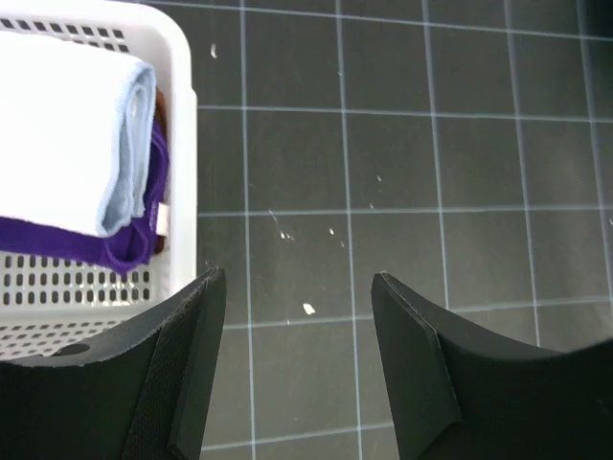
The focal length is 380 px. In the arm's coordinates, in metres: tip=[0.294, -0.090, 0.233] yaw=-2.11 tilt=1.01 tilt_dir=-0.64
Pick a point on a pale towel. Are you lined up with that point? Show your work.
Pale towel: pixel (67, 134)
Going straight down, the gripper lands at: (263, 278)
Offset right in the image ≈ -0.136 m
Offset up in the image ≈ 0.092 m
Image right, in the arm's axes = (cos(yaw), sin(yaw)) = (cos(-2.11), sin(-2.11)) = (-0.513, -0.858)
Image up, in the arm's axes = (-sin(yaw), cos(yaw)) = (0.858, -0.513)
Move = offset right × image right + offset up × image up = -0.136 × (-0.513, -0.858) + 0.092 × (0.858, -0.513) = (0.149, 0.069) m
Target = tip + move = (0.294, -0.090) + (0.149, 0.069) = (0.443, -0.021) m
Length of the move = √(0.149² + 0.069²) = 0.164 m
Lined up (within 0.02 m)? 0.164 ≥ 0.02, so no
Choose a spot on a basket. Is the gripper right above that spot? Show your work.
Basket: pixel (177, 57)
Going straight down, the gripper lands at: (263, 278)
Offset right in the image ≈ -0.069 m
Offset up in the image ≈ 0.154 m
Image right, in the arm's axes = (cos(yaw), sin(yaw)) = (cos(-2.11), sin(-2.11)) = (-0.513, -0.858)
Image up, in the arm's axes = (-sin(yaw), cos(yaw)) = (0.858, -0.513)
Move = offset right × image right + offset up × image up = -0.069 × (-0.513, -0.858) + 0.154 × (0.858, -0.513) = (0.168, -0.020) m
Target = tip + move = (0.294, -0.090) + (0.168, -0.020) = (0.462, -0.110) m
Length of the move = √(0.168² + (-0.020)²) = 0.169 m
Lined up (within 0.02 m)? 0.169 ≥ 0.02, so no
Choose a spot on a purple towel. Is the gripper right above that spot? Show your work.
Purple towel: pixel (57, 244)
Going straight down, the gripper lands at: (263, 278)
Offset right in the image ≈ -0.159 m
Offset up in the image ≈ 0.025 m
Image right, in the arm's axes = (cos(yaw), sin(yaw)) = (cos(-2.11), sin(-2.11)) = (-0.513, -0.858)
Image up, in the arm's axes = (-sin(yaw), cos(yaw)) = (0.858, -0.513)
Move = offset right × image right + offset up × image up = -0.159 × (-0.513, -0.858) + 0.025 × (0.858, -0.513) = (0.103, 0.124) m
Target = tip + move = (0.294, -0.090) + (0.103, 0.124) = (0.397, 0.034) m
Length of the move = √(0.103² + 0.124²) = 0.161 m
Lined up (within 0.02 m)? 0.161 ≥ 0.02, so no
